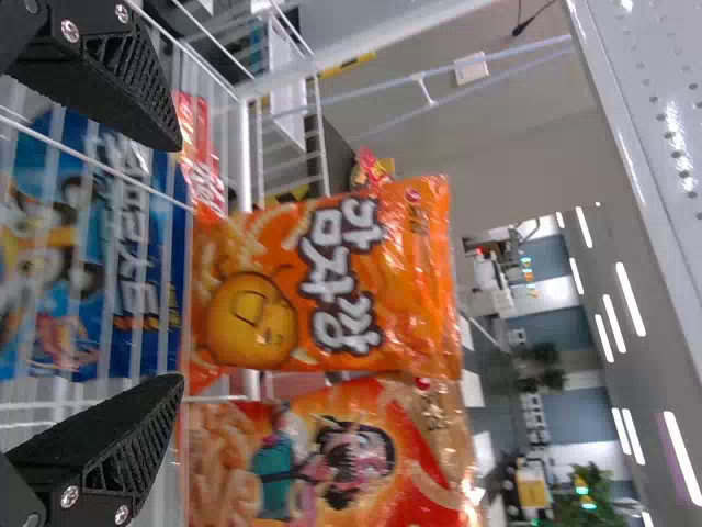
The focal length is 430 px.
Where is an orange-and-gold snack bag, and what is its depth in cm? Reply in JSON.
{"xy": [337, 282], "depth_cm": 32.1}
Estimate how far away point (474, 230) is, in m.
2.13
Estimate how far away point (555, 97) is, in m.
1.46
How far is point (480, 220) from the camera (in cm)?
204.7
